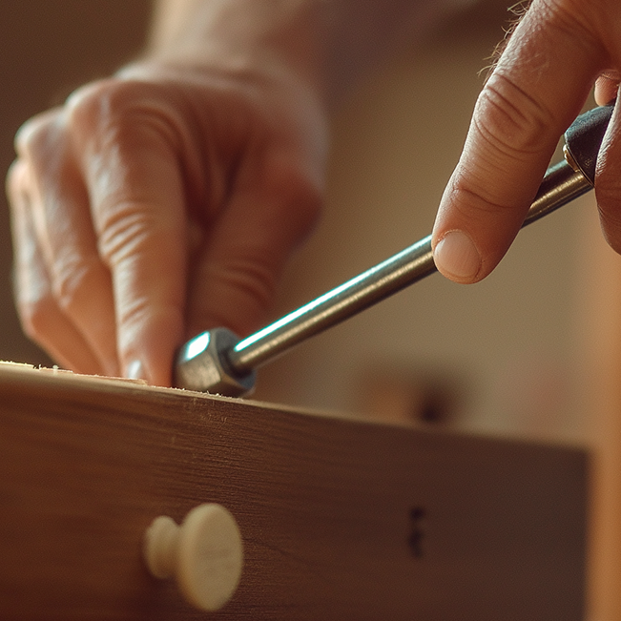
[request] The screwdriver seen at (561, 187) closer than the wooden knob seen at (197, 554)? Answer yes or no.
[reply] no
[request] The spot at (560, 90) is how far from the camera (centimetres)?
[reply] approximately 44 cm
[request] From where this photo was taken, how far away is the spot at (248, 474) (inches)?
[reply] approximately 17 in
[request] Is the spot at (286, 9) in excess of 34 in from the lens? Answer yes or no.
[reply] no
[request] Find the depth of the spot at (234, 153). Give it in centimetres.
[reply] approximately 62 cm
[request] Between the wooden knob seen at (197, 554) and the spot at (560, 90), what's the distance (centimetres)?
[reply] approximately 16 cm
